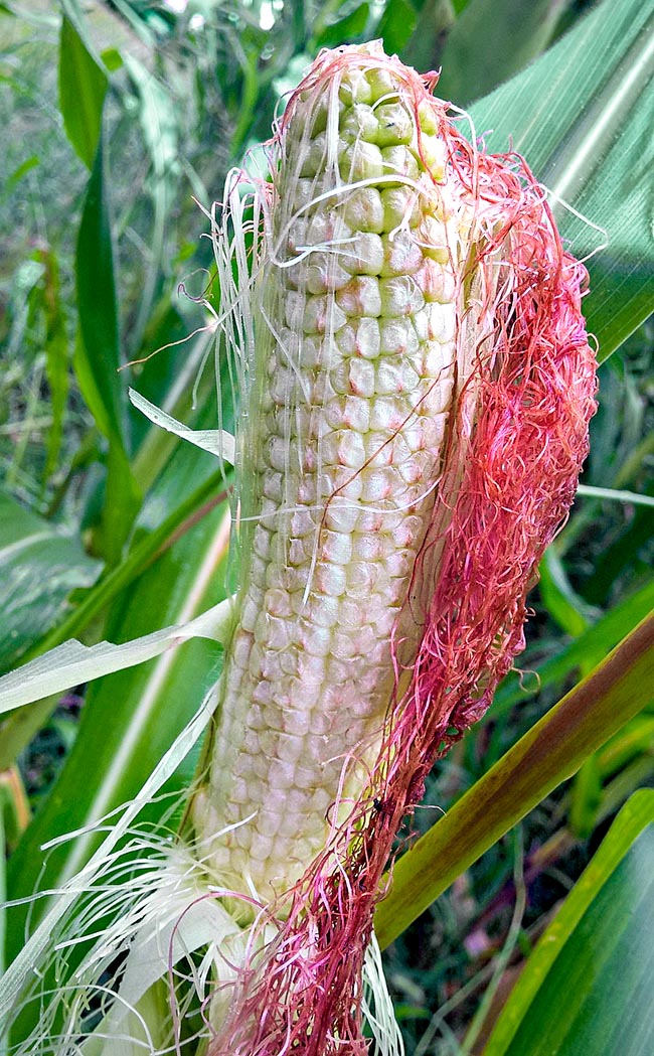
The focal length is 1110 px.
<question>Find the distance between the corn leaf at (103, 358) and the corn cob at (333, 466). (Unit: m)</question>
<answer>0.208 m</answer>
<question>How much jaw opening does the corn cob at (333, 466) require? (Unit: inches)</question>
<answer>1.5 in</answer>
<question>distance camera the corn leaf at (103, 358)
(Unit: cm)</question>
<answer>41.2 cm</answer>
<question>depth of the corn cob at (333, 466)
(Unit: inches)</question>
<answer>9.0 in</answer>
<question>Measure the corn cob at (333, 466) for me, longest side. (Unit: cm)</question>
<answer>17.3 cm</answer>
